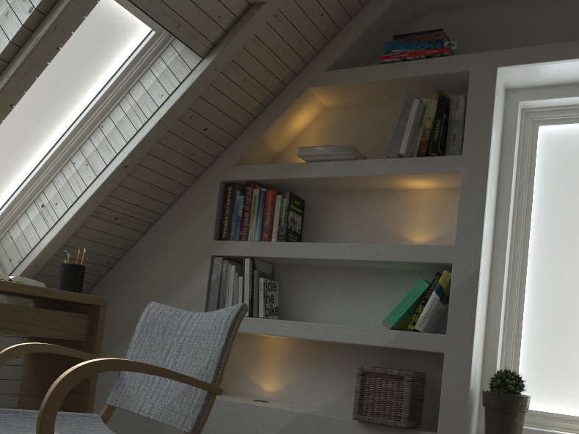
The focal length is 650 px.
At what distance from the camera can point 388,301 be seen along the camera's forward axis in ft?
8.57

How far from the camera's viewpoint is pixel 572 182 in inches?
101

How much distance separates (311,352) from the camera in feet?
8.88

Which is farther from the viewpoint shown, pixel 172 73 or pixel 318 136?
pixel 318 136

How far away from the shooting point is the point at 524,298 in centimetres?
249

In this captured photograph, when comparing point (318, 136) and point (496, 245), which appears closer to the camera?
point (496, 245)

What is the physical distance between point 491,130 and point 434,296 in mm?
621

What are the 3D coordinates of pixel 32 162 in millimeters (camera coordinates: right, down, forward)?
(-1050, -223, 2638)

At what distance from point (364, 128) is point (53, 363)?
1608 millimetres

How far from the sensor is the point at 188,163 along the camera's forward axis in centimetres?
281

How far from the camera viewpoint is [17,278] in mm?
2215

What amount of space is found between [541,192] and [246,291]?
1.23m

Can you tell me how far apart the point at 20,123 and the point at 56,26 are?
67 cm

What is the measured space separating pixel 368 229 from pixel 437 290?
0.47 meters

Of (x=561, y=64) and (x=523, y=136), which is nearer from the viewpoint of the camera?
(x=561, y=64)

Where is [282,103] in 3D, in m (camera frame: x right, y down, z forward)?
(-0.03, -0.47, 2.81)

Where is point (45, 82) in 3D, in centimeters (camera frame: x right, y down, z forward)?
(-90, -49, 241)

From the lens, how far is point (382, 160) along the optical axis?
254 cm

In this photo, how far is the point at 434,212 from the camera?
103 inches

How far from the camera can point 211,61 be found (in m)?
2.40

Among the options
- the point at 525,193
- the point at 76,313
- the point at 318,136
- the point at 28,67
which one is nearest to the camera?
the point at 28,67

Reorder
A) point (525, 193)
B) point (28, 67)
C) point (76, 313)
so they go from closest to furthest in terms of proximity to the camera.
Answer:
point (28, 67), point (76, 313), point (525, 193)

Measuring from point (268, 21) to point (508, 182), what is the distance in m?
1.08
